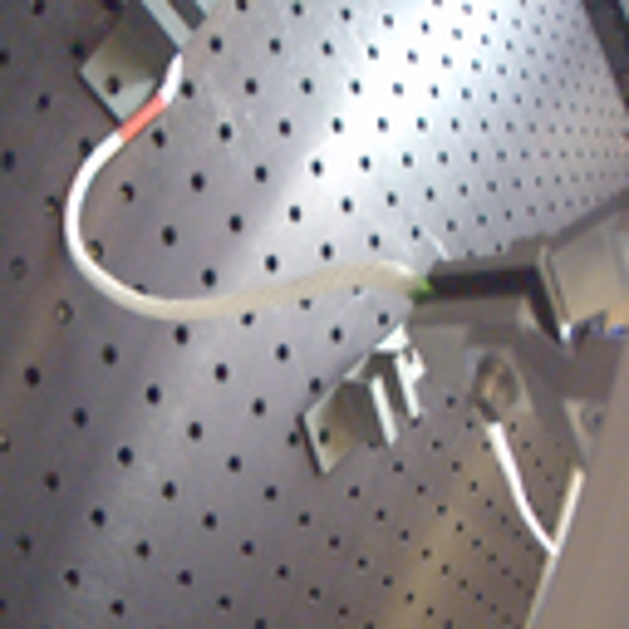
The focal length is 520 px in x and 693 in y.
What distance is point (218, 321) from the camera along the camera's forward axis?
0.803 ft

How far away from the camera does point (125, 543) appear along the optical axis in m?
0.218

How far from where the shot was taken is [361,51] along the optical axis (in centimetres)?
29.3

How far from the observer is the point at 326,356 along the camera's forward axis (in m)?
0.280

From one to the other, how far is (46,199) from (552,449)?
0.408 metres

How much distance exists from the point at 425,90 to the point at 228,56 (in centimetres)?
14.0

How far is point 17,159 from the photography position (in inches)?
7.48

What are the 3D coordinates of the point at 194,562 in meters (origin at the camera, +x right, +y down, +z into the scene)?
(-0.061, 0.090, 0.237)

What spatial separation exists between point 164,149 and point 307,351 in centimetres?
10.7

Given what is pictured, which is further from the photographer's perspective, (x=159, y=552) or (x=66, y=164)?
(x=159, y=552)

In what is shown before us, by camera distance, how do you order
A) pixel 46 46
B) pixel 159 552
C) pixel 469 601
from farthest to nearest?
pixel 469 601 > pixel 159 552 > pixel 46 46

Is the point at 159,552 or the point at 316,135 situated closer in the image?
the point at 159,552

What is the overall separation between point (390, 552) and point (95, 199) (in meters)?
0.229

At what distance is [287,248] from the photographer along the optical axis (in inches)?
10.46

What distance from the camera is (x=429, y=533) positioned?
0.328 meters

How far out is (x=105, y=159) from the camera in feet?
0.695

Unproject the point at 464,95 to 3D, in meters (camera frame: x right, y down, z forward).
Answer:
(0.106, -0.122, 0.353)

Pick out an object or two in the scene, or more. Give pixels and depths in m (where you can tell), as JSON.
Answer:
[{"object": "cable", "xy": [233, 302]}, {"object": "empty fixture", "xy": [371, 410], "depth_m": 0.268}]
